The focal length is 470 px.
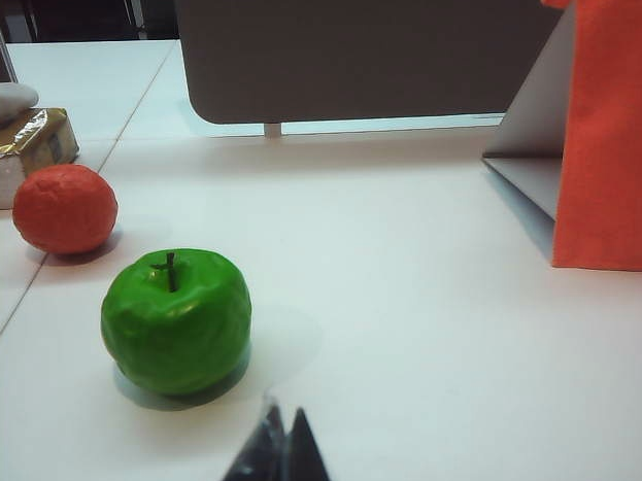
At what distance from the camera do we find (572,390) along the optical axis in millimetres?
273

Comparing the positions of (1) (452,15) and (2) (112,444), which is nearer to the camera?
(2) (112,444)

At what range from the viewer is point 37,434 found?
9.83 inches

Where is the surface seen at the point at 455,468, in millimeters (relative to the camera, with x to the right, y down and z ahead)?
(67, 113, 232)

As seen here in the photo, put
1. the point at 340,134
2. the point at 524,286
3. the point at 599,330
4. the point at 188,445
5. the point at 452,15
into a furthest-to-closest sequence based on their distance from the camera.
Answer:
the point at 340,134 → the point at 452,15 → the point at 524,286 → the point at 599,330 → the point at 188,445

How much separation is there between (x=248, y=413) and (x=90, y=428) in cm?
8.3

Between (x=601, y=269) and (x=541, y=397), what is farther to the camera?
(x=601, y=269)

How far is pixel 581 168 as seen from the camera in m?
0.36

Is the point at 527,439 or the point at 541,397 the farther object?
the point at 541,397

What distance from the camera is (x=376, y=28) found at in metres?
0.57

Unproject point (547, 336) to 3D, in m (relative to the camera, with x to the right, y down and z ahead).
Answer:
(0.152, 0.064, 0.312)

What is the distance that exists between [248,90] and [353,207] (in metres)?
0.24

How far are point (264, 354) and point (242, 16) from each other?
1.379ft

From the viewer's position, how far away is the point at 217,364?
25.1cm

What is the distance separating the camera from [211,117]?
60.9 centimetres

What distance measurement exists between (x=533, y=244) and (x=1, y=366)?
1.335 ft

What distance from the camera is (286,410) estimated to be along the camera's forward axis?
26.2cm

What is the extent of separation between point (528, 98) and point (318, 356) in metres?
0.34

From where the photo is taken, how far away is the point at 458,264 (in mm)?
384

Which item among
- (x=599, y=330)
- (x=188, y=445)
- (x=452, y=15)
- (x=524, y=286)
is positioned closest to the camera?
(x=188, y=445)

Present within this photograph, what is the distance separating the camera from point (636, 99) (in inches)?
13.48

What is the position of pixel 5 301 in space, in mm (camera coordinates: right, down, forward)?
(-228, 44, 344)
